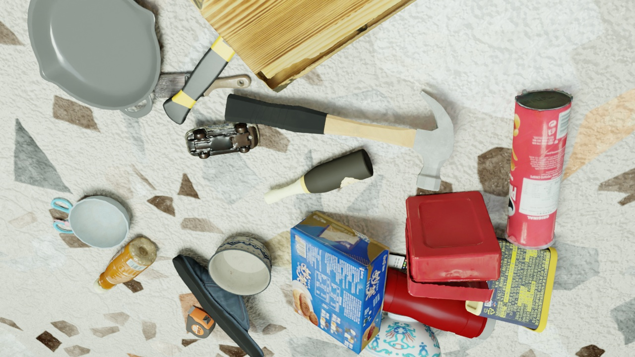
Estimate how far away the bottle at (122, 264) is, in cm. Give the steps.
Edges: (96, 290), (153, 242)
True span across the line of sight ≈ 14.5 cm
Apparent span = √((153 − 96)² + (290 − 242)²) = 75 px
Focal length ≈ 460 px
Distance from the camera = focal length × true span / apparent span = 460 × 14.5 / 75 = 88.9 cm
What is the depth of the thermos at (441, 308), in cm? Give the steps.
Edges: (385, 288), (486, 323)
True span across the line of sight ≈ 19.0 cm
Apparent span = √((486 − 385)² + (323 − 288)²) = 107 px
Distance from the camera = focal length × true span / apparent span = 460 × 19.0 / 107 = 81.7 cm
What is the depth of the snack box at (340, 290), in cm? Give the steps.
Edges: (314, 212), (359, 352)
True span across the line of sight ≈ 25.3 cm
Apparent span = √((359 − 314)² + (352 − 212)²) = 147 px
Distance from the camera = focal length × true span / apparent span = 460 × 25.3 / 147 = 79.2 cm
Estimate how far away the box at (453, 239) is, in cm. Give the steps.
Edges: (454, 192), (454, 300)
True span across the line of sight ≈ 16.4 cm
Apparent span = 300 − 192 = 108 px
Distance from the camera = focal length × true span / apparent span = 460 × 16.4 / 108 = 69.9 cm
